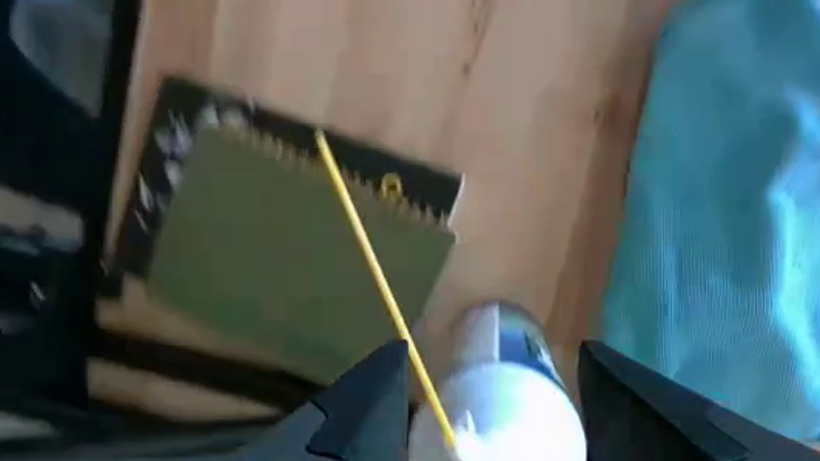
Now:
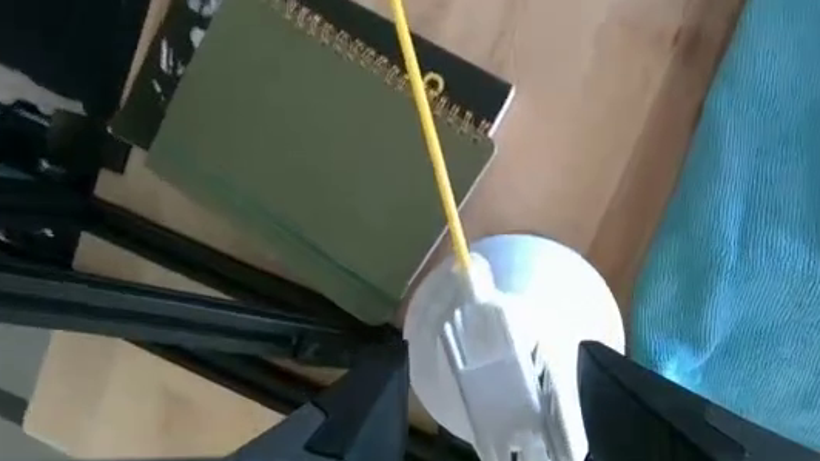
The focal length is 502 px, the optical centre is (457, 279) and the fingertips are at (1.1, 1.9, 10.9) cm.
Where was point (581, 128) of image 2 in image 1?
[529, 202]
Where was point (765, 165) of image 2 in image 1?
[688, 218]
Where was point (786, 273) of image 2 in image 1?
[721, 305]
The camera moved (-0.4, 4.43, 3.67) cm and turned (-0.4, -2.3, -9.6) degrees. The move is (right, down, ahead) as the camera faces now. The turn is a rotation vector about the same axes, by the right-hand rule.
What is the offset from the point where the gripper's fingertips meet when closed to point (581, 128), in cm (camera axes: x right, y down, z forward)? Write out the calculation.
Same point in image 1: (529, 202)
Lens distortion: small
Corrected for the turn = (529, 202) rotated by (0.4, 2.3, 9.6) degrees = (562, 213)
Disparity in y = 213 - 128 = 85 px
Pixels from centre = 213 - 279 = -66 px
Depth = (focal length * move down - pixels from centre * move ahead) / disparity = (502 * 4.43 - (-66) * 3.67) / 85 = (2223.86 - (-242.22)) / 85 = 2466.08 / 85 = 29.0 cm
Right of the camera = (x - centre x) * depth / focal length = (581 - 457) * 29.0 / 502 = 7.2 cm
Down from the camera = (y - centre y) * depth / focal length = (128 - 279) * 29.0 / 502 = -8.7 cm
From the fingertips = (right, down, depth) - fingertips = (7.2, -8.7, 29.0) - (1.1, 1.9, 10.9) = (6.1, -10.6, 18.1) cm
Between the fingers? no
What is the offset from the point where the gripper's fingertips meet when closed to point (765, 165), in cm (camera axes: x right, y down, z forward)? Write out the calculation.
Same point in image 1: (688, 218)
Lens distortion: small
Corrected for the turn = (688, 218) rotated by (0.4, 2.3, 9.6) degrees = (720, 255)
Disparity in y = 255 - 165 = 90 px
Pixels from centre = 255 - 279 = -24 px
Depth = (focal length * move down - pixels from centre * move ahead) / disparity = (502 * 4.43 - (-24) * 3.67) / 90 = (2223.86 - (-88.08)) / 90 = 2311.94 / 90 = 25.7 cm
Right of the camera = (x - centre x) * depth / focal length = (765 - 457) * 25.7 / 502 = 15.8 cm
Down from the camera = (y - centre y) * depth / focal length = (165 - 279) * 25.7 / 502 = -5.8 cm
From the fingertips = (right, down, depth) - fingertips = (15.8, -5.8, 25.7) - (1.1, 1.9, 10.9) = (14.7, -7.7, 14.8) cm
Between the fingers? no
